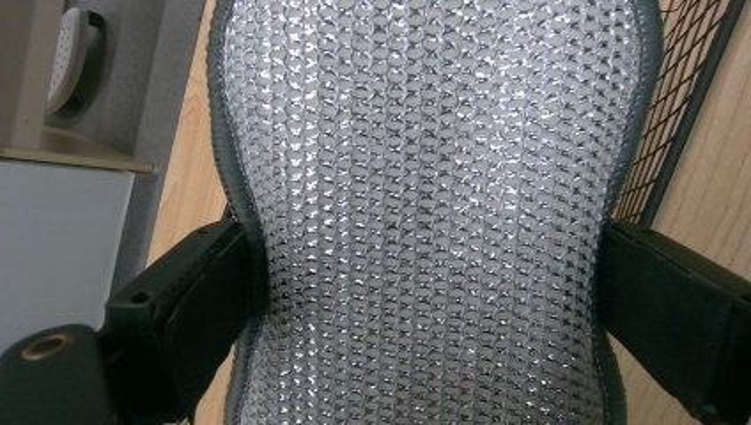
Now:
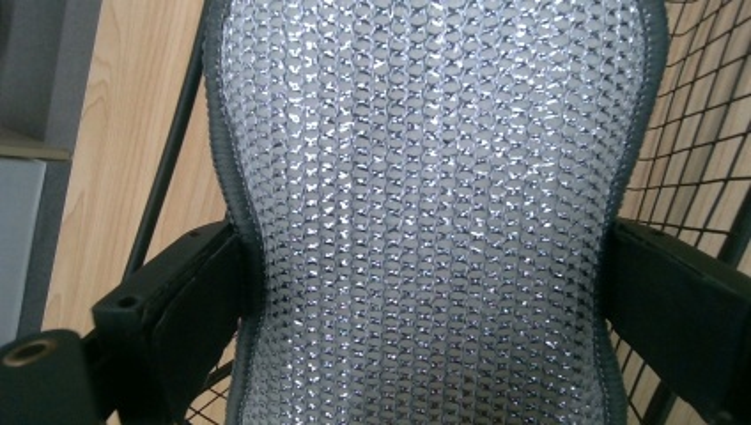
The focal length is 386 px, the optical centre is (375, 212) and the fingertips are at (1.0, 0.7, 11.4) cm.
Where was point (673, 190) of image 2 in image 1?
[652, 187]
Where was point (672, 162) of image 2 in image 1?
[655, 157]
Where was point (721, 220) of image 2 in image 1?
[682, 220]
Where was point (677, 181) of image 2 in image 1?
[656, 176]
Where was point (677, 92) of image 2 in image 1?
[668, 98]
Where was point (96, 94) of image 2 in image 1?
[190, 105]
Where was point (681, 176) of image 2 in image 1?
[660, 171]
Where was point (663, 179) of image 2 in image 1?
[646, 176]
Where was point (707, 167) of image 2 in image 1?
[680, 156]
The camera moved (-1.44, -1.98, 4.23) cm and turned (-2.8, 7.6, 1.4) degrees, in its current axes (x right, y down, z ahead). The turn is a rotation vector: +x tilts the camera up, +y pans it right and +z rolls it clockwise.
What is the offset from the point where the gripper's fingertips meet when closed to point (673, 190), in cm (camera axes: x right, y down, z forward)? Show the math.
Same point in image 1: (652, 187)
Lens distortion: small
With the camera's turn undone = (652, 187) rotated by (2.8, -7.6, -1.4) degrees = (581, 165)
Parallax in x = 581 - 673 = -92 px
Pixels from centre = 581 - 375 = 206 px
Depth = (focal length * move right - pixels from centre * move ahead) / parallax = (386 * (-1.44) - 206 * 4.23) / (-92) = (-555.84 - 871.38) / (-92) = -1427.22 / (-92) = 15.5 cm
Right of the camera = (x - centre x) * depth / focal length = (673 - 375) * 15.5 / 386 = 12.0 cm
Down from the camera = (y - centre y) * depth / focal length = (190 - 212) * 15.5 / 386 = -0.9 cm
From the fingertips = (right, down, depth) - fingertips = (12.0, -0.9, 15.5) - (1.0, 0.7, 11.4) = (11.0, -1.6, 4.1) cm
Is that point where the fingertips would close? no
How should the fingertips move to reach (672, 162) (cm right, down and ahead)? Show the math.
Same point in image 1: (655, 157)
Lens distortion: small
With the camera's turn undone = (655, 157) rotated by (2.8, -7.6, -1.4) degrees = (584, 137)
Parallax in x = 584 - 672 = -88 px
Pixels from centre = 584 - 375 = 209 px
Depth = (focal length * move right - pixels from centre * move ahead) / parallax = (386 * (-1.44) - 209 * 4.23) / (-88) = (-555.84 - 884.07) / (-88) = -1439.91 / (-88) = 16.4 cm
Right of the camera = (x - centre x) * depth / focal length = (672 - 375) * 16.4 / 386 = 12.6 cm
Down from the camera = (y - centre y) * depth / focal length = (162 - 212) * 16.4 / 386 = -2.1 cm
From the fingertips = (right, down, depth) - fingertips = (12.6, -2.1, 16.4) - (1.0, 0.7, 11.4) = (11.6, -2.8, 5.0) cm
Is that point where the fingertips would close? no
